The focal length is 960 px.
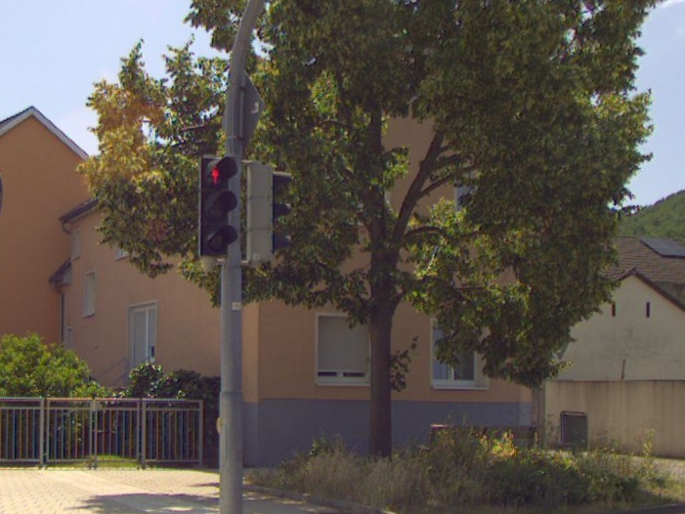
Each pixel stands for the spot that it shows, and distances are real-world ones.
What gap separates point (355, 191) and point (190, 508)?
18.6 ft

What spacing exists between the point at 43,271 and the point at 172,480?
59.9 ft

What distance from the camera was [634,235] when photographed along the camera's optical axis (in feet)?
189

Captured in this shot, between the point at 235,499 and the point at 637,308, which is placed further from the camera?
the point at 637,308

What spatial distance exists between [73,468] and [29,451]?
4177 millimetres

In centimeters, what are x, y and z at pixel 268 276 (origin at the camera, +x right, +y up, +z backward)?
(-108, -25, -1388)

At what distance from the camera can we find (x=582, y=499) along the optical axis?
12.0m

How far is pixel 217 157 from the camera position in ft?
29.6

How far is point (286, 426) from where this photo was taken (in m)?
19.7

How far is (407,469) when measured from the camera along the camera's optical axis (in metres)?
11.3

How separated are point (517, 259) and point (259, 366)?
6.11 meters

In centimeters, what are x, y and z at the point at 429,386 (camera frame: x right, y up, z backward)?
(182, -270, -2131)

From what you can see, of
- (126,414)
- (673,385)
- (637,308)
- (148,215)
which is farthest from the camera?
(637,308)

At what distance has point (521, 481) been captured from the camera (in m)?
12.0

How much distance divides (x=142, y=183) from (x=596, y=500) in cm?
671

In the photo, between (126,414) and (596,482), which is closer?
(596,482)

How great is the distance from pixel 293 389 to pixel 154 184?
28.1 feet

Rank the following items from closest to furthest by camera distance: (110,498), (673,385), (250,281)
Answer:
(110,498) → (250,281) → (673,385)

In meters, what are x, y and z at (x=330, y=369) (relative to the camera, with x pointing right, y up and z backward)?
(-0.27, -2.30, -20.65)

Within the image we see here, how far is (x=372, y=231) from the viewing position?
46.1 ft

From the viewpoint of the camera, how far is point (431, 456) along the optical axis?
12.1 meters

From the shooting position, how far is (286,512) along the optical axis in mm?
9711

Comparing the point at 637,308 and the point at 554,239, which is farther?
the point at 637,308
